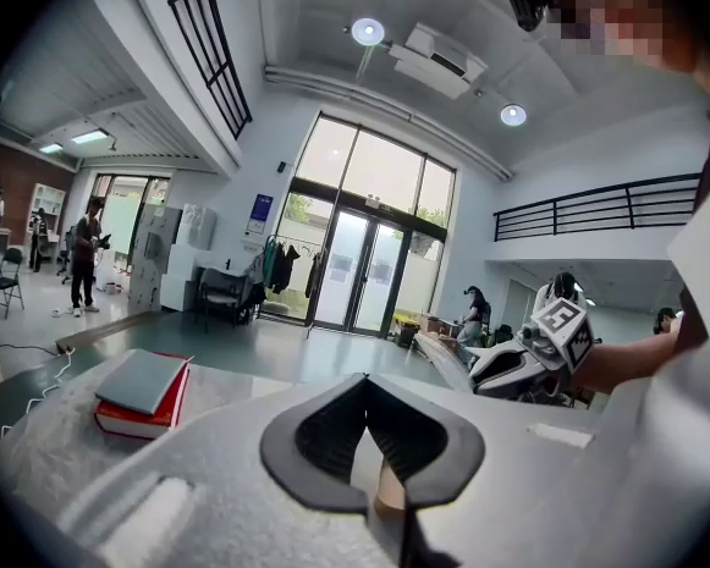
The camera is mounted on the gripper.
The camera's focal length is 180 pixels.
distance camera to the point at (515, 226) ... 330 cm.
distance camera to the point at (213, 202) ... 264 cm.
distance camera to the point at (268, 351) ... 210 cm.
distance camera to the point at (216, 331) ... 212 cm.
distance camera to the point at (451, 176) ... 389 cm.
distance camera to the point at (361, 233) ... 356 cm.
